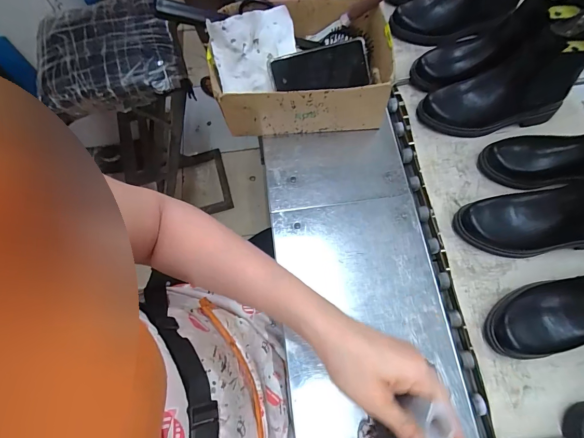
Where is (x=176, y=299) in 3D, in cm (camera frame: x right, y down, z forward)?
(-13.7, 9.6, 39.8)

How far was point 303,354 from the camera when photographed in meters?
0.879

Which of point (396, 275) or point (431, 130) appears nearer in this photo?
point (396, 275)

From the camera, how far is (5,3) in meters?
0.813

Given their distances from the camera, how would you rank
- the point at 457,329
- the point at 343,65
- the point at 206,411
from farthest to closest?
the point at 343,65 > the point at 457,329 > the point at 206,411

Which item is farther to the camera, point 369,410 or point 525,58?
point 525,58

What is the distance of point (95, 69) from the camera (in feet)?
2.277

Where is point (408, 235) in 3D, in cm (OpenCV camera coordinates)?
(17.9, 2.5, 51.1)

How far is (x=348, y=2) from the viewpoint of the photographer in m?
0.558

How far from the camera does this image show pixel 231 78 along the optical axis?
1.846 feet

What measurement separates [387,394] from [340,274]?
0.254 meters

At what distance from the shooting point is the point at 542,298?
0.459 m

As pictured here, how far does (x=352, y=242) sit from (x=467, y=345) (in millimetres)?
220

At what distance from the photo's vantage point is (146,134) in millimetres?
1261

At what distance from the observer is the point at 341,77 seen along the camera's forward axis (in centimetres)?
57.8

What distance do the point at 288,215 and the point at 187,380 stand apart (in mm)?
289

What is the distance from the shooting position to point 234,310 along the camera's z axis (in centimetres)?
45.7

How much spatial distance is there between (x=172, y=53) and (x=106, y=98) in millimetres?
167

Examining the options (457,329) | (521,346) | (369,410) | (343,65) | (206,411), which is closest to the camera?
(369,410)

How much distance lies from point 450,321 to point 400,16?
58.9cm

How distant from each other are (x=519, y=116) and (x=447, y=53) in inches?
6.84

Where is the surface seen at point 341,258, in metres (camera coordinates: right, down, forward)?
(0.074, 0.059, 0.503)

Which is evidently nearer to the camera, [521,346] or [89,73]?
[521,346]
